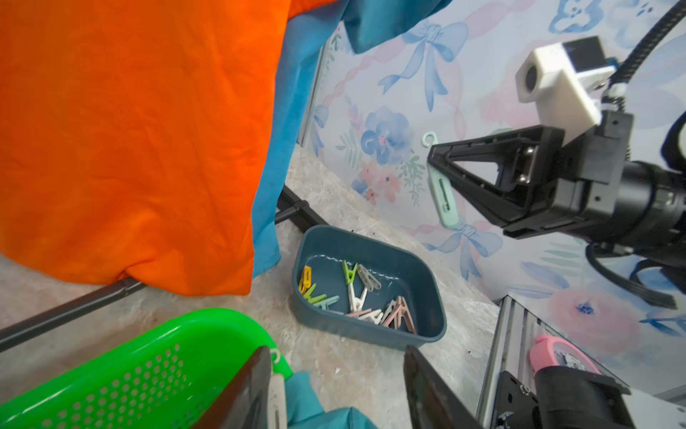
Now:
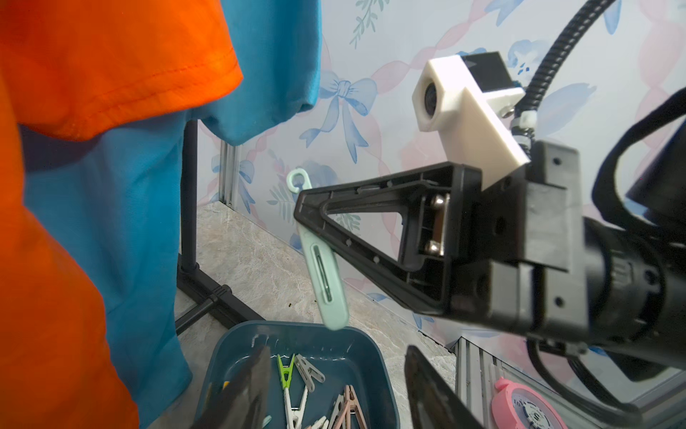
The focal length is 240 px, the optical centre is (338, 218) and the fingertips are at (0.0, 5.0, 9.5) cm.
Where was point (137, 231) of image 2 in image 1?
[288, 108]
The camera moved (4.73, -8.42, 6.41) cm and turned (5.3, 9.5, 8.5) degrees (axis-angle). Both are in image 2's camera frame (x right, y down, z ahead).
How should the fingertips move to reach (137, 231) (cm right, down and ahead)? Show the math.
Same point in image 1: (288, 108)
Lens distortion: small
With the camera's turn undone = (288, 108) rotated by (-5.3, -9.5, -8.5) degrees = (233, 140)
Disparity in x = 233 - 137 = 96 px
Pixels from centre = 233 - 338 = -105 px
Depth = (focal length · move right - pixels from centre · move ahead) / disparity = (240 · 4.73 - (-105) · 6.41) / 96 = (1135.2 - (-673.05)) / 96 = 1808.25 / 96 = 18.8 cm
Right of the camera = (x - centre x) · depth / focal length = (137 - 338) · 18.8 / 240 = -15.7 cm
Down from the camera = (y - centre y) · depth / focal length = (231 - 218) · 18.8 / 240 = 1.0 cm
From the fingertips = (right, down, depth) - fingertips = (-15.7, 1.0, 18.8) - (0.0, 5.0, 9.5) = (-15.7, -4.0, 9.3) cm
Would closing now pinch that exact spot? no
